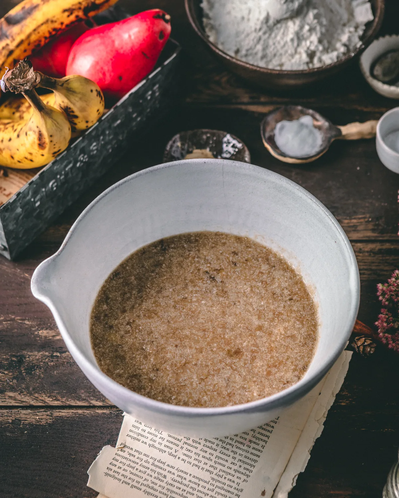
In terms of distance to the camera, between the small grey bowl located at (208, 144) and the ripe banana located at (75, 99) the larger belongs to the small grey bowl.
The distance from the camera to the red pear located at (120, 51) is 57.8 centimeters.
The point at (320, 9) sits 62.7 centimeters from the camera.
